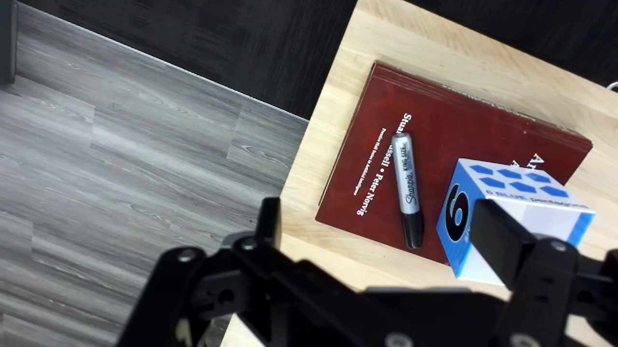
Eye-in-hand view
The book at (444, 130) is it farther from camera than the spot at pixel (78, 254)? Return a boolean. False
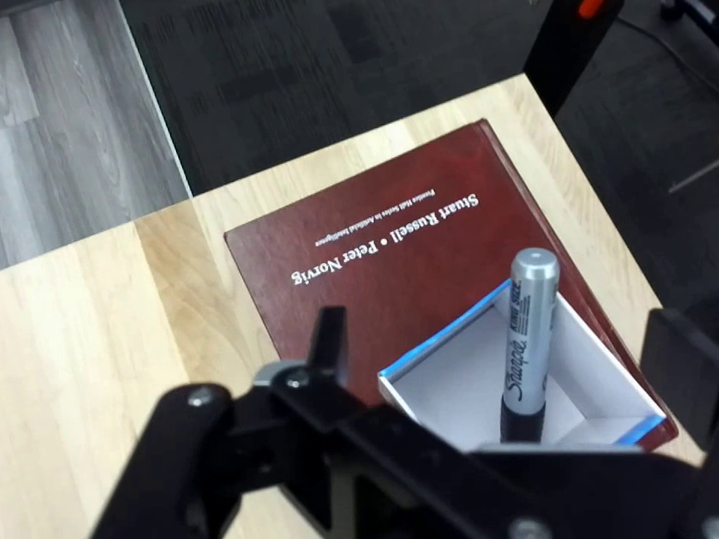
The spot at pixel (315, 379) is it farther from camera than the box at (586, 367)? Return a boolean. False
